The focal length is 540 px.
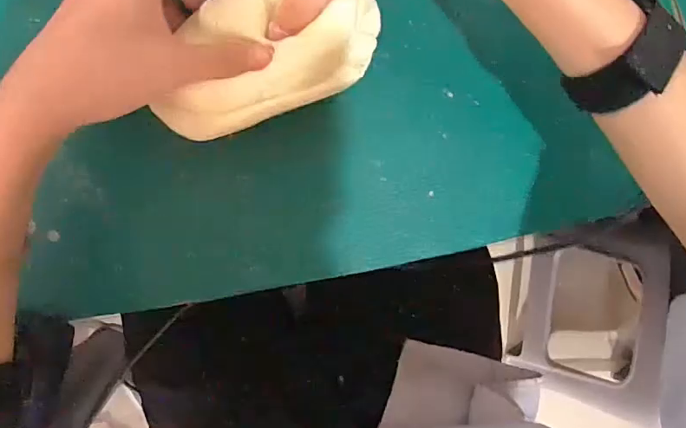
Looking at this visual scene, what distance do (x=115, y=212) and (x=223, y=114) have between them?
0.092m

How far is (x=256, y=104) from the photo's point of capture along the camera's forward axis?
0.251 meters

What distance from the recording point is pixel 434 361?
0.432 m

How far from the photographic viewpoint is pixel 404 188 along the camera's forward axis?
0.322 metres

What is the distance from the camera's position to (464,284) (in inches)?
19.81

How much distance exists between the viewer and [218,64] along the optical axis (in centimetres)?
24.0

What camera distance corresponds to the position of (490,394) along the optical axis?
0.417 meters

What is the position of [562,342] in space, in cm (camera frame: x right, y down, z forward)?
(46.7, 25.9, 102.6)

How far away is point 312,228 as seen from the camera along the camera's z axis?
0.311 metres

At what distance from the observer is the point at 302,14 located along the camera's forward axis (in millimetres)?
244

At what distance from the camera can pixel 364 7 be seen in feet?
0.875

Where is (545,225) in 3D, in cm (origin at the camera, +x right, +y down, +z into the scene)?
(13.8, 0.7, 34.4)

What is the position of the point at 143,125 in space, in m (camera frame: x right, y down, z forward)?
(-0.113, -0.052, 0.288)
